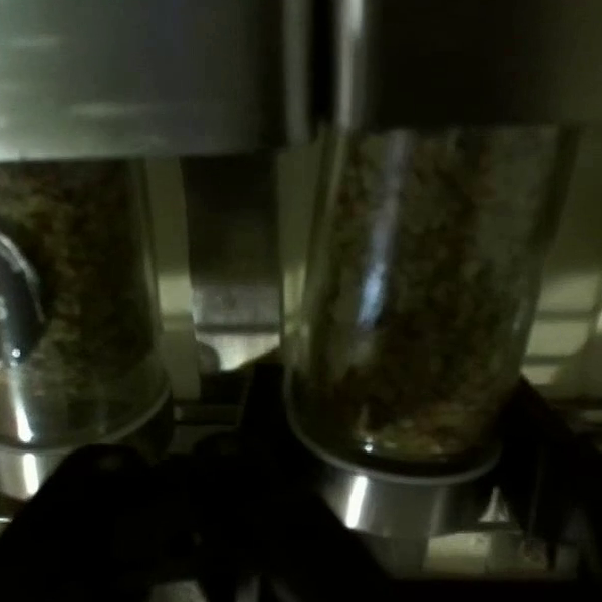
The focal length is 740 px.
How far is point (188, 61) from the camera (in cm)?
9.3
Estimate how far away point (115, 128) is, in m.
0.098
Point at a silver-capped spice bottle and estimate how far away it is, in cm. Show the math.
Position in the image: (420, 312)
Endpoints: (310, 255), (534, 308)
Size in pixels = √((534 − 310)² + (308 − 255)²) = 230 px
Real size ≈ 3.9 cm
Distance from the camera = focal length × real size / size in pixels = 740 × 3.9 / 230 = 12.5 cm
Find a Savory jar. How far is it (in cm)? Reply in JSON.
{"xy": [76, 312], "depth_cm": 13.0}
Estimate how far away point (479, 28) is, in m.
0.090
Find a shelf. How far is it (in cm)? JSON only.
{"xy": [601, 51], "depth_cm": 9.0}
